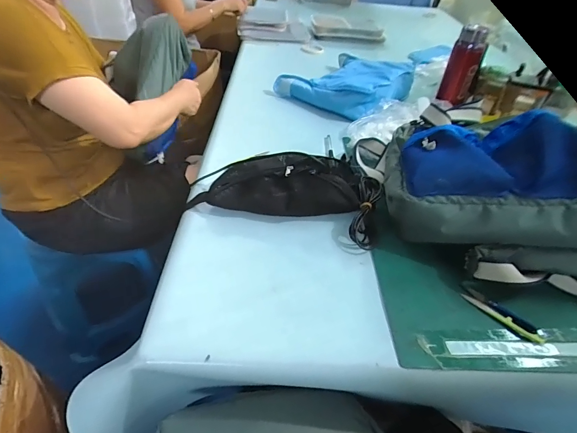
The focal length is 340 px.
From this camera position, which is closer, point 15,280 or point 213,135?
point 213,135

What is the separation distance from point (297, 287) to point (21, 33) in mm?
611

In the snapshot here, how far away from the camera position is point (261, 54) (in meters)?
1.33

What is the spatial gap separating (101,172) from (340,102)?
63.1 cm

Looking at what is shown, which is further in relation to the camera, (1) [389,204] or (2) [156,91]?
(2) [156,91]

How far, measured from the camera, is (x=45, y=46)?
22.65 inches

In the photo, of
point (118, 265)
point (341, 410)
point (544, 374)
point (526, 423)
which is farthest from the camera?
point (118, 265)

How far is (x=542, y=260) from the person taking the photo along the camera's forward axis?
0.58 m

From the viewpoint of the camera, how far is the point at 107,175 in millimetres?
820

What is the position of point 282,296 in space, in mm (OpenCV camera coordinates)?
(-9, 117, 490)

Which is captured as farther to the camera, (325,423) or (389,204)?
(389,204)

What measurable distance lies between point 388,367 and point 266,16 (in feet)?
5.24

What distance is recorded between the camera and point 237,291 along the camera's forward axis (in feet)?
1.61

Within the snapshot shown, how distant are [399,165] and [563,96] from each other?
53.1 centimetres

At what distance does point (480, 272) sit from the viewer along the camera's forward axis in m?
0.51

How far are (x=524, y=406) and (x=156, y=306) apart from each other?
23.08 inches

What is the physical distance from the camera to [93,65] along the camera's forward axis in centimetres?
84.2

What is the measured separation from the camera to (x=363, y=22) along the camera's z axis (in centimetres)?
147.5

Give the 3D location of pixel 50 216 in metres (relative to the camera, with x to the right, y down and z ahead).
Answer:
(-0.544, 0.001, 0.769)

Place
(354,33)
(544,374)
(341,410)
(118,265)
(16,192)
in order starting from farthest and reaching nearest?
(354,33), (118,265), (16,192), (341,410), (544,374)

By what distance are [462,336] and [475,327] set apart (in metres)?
0.03

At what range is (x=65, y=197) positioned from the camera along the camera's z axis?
758 mm

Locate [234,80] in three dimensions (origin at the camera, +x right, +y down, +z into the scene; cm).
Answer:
(-17.5, -44.4, 110.0)
